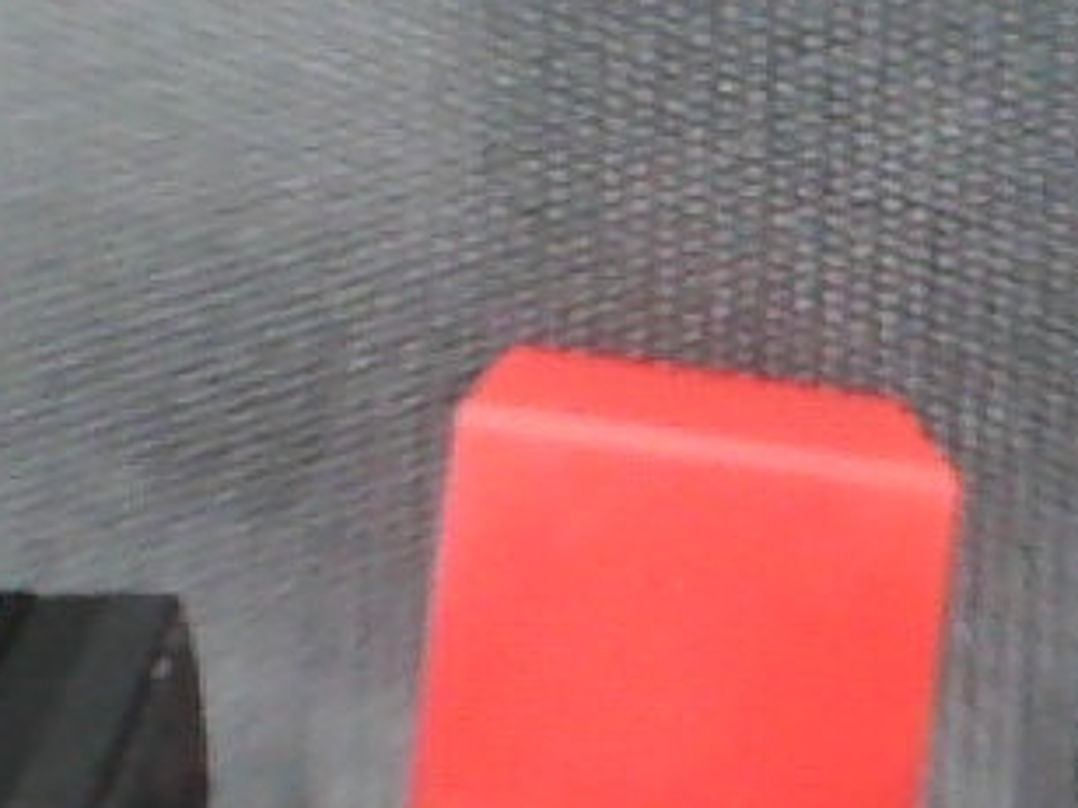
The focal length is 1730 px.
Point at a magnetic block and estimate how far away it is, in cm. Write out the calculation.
Position in the image: (684, 638)
Opposite edges: (432, 631), (932, 693)
Apparent span = sqrt((932 - 432)**2 + (693 - 631)**2) = 504 px
Real span ~ 3.5 cm
Depth = focal length * real span / apparent span = 1730 * 3.5 / 504 = 12.0 cm
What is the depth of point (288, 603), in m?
0.16
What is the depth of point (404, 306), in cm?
15.9
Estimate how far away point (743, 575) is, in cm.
11.9
